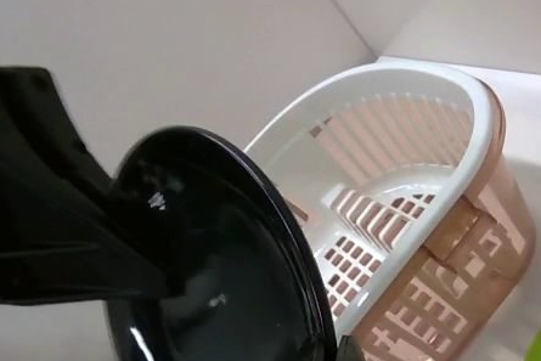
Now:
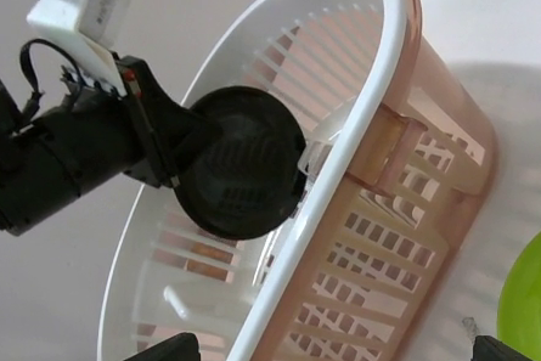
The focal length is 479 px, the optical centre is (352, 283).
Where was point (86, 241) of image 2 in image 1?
hidden
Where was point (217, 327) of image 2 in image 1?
hidden
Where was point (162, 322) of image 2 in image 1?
hidden
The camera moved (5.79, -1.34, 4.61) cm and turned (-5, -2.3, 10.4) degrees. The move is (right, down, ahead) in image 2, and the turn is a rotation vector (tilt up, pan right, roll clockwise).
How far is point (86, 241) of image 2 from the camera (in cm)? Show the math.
Same point in image 1: hidden, so can't triangulate
Estimated depth: about 71.3 cm
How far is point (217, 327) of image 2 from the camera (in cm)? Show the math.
Same point in image 1: hidden, so can't triangulate
Estimated depth: about 53.6 cm
